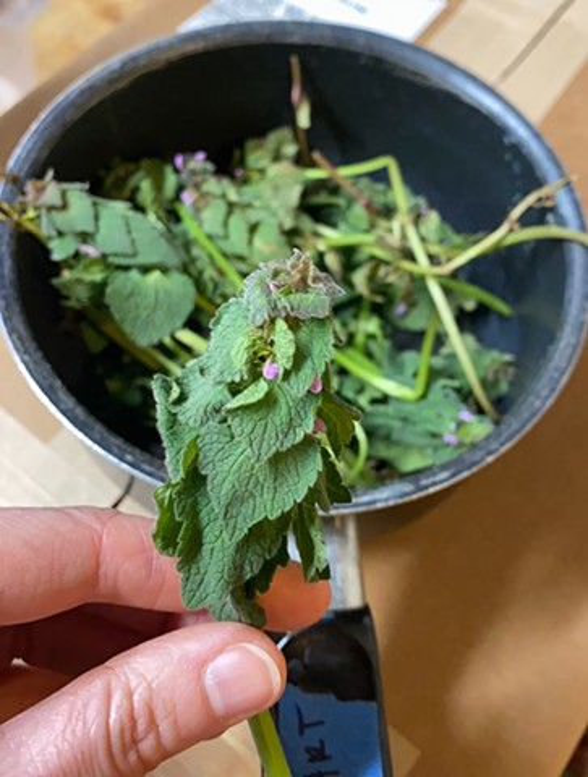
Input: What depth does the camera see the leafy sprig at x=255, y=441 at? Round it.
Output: about 23 centimetres
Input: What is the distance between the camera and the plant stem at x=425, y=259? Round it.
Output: about 38 centimetres
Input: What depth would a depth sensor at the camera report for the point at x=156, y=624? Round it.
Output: about 34 centimetres
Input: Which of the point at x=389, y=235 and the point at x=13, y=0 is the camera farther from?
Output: the point at x=13, y=0
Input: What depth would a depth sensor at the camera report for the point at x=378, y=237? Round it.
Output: about 38 centimetres
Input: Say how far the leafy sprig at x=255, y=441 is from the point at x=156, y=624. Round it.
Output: about 12 centimetres
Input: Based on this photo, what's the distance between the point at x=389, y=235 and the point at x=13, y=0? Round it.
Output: about 15 centimetres
